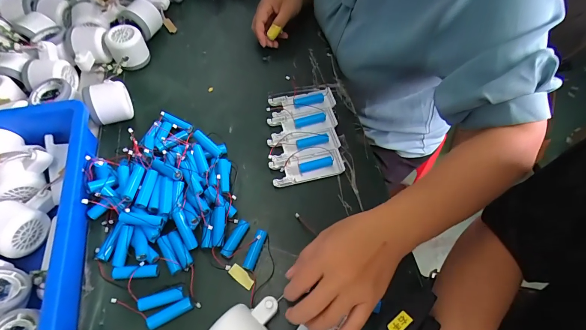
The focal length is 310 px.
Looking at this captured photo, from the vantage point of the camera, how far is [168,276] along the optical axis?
15.20 inches

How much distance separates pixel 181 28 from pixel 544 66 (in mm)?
588

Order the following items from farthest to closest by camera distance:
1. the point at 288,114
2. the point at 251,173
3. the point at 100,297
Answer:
the point at 288,114, the point at 251,173, the point at 100,297

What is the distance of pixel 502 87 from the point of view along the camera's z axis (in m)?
0.339

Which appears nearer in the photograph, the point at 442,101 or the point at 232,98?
the point at 442,101

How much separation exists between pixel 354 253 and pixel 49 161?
1.283ft

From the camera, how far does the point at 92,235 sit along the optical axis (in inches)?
15.77

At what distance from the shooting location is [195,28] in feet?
1.989

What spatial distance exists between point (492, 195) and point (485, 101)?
104 millimetres

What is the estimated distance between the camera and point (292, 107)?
1.642 ft

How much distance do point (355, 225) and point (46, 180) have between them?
39.7 centimetres

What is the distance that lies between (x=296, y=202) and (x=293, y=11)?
0.353 metres

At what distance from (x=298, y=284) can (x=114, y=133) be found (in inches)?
14.68

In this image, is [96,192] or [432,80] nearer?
[96,192]

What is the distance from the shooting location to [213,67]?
1.836 feet

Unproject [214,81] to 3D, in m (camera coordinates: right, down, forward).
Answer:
(-0.135, -0.145, 0.543)

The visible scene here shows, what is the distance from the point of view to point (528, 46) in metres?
0.337

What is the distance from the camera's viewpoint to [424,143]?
677 millimetres

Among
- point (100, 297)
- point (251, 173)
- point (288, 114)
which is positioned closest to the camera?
point (100, 297)

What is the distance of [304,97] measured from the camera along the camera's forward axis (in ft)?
1.713

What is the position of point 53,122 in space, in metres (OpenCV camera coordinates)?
(-0.328, -0.058, 0.430)

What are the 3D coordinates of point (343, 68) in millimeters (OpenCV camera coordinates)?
(90, -171, 556)
